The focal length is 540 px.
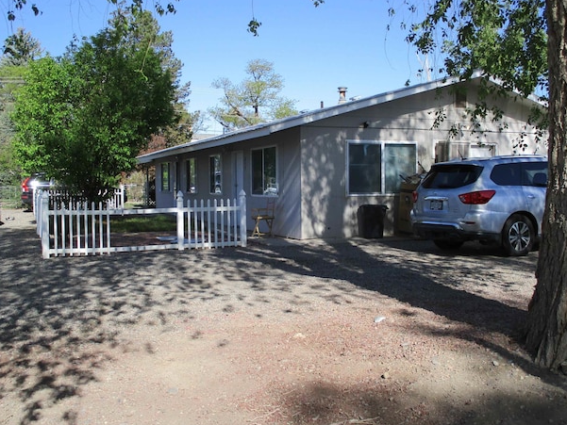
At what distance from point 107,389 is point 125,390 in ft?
0.48

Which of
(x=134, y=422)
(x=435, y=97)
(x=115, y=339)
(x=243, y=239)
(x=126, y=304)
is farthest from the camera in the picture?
(x=435, y=97)

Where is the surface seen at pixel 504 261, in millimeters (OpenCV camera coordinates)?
(3800, 844, 9222)

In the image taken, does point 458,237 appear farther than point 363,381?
Yes

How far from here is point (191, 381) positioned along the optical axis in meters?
4.21

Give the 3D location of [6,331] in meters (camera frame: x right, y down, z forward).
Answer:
(-2.84, 1.22, 5.50)

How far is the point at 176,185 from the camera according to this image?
910 inches

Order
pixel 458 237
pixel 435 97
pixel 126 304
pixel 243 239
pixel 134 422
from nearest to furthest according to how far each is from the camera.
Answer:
pixel 134 422 → pixel 126 304 → pixel 458 237 → pixel 243 239 → pixel 435 97

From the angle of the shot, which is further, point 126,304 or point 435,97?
point 435,97

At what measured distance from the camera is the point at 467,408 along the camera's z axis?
142 inches

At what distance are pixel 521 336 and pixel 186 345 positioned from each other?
9.65ft

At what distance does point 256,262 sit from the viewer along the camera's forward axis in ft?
31.0

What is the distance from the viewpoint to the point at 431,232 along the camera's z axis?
993 cm

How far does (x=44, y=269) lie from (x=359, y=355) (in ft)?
20.9

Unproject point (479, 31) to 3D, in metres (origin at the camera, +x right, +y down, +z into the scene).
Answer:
(3.68, -3.40, 10.02)

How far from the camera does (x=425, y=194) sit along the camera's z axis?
10.1m

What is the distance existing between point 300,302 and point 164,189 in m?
20.1

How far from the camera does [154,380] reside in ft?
13.9

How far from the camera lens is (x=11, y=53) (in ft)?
26.3

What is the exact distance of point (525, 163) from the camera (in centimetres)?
987

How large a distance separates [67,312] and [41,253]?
16.7 feet

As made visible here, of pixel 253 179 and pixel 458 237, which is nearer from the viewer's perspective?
pixel 458 237

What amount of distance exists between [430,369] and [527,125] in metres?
12.5
